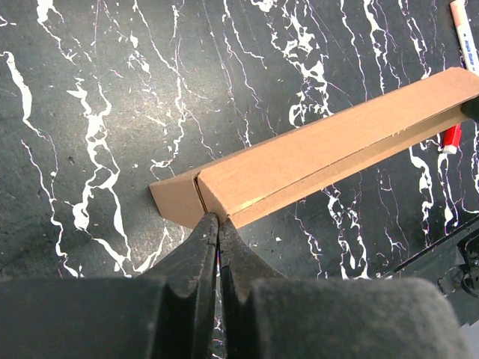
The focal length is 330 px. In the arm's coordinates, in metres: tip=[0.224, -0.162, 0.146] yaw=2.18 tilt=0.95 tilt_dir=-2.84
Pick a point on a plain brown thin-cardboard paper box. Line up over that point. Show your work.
Plain brown thin-cardboard paper box: pixel (248, 183)
Going straight down, the gripper lands at: (178, 210)
Gap right in the picture: about 0.012 m
Gap up in the picture: about 0.017 m
Picture right, in the arm's axes = (cos(yaw), sin(yaw)) = (cos(2.18), sin(2.18)) = (-0.572, 0.820)
Picture up, in the arm's axes = (-sin(yaw), cos(yaw)) = (-0.820, -0.572)
Move = gap right * picture right + gap up * picture up = 0.012 * (-0.572, 0.820) + 0.017 * (-0.820, -0.572) = (-0.021, 0.000) m
Target = tip + move = (0.224, -0.162) + (-0.021, 0.000) = (0.203, -0.162) m
Distance to move = sqrt((-0.021)^2 + 0.000^2) = 0.021 m
Lined up already (within 0.02 m)? 0.021 >= 0.02, so no
